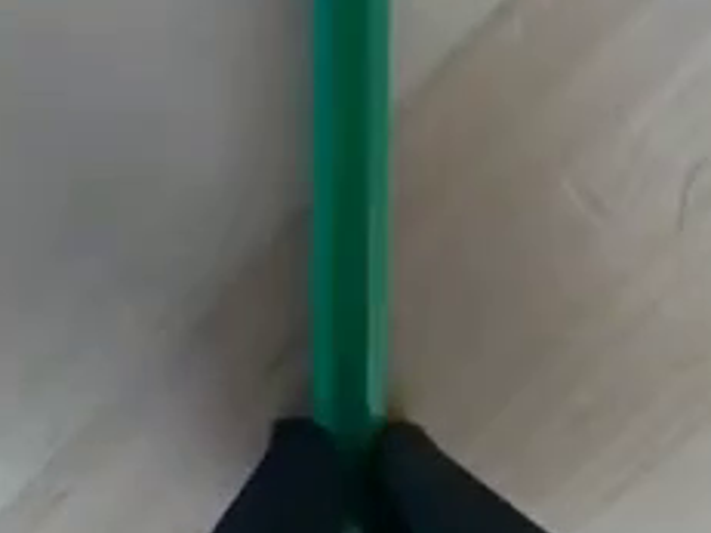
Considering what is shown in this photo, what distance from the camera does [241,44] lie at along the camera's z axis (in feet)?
0.288

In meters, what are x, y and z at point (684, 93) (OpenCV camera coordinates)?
(0.028, -0.015, 0.089)

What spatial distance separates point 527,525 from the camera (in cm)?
8.2

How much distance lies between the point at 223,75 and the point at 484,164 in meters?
0.025

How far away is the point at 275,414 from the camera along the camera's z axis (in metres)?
0.097

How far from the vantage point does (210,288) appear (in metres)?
0.093

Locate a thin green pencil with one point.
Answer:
[346,130]

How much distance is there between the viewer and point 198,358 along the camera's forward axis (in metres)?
0.095

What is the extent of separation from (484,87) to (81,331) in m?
0.044

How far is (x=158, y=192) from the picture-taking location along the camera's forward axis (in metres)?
0.091

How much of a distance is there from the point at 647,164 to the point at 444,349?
0.080ft

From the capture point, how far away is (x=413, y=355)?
96 mm

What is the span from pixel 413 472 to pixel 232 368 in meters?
0.020

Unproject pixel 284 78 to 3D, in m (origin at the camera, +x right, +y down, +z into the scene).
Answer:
(-0.006, -0.016, 0.089)

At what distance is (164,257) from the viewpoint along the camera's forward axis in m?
0.092
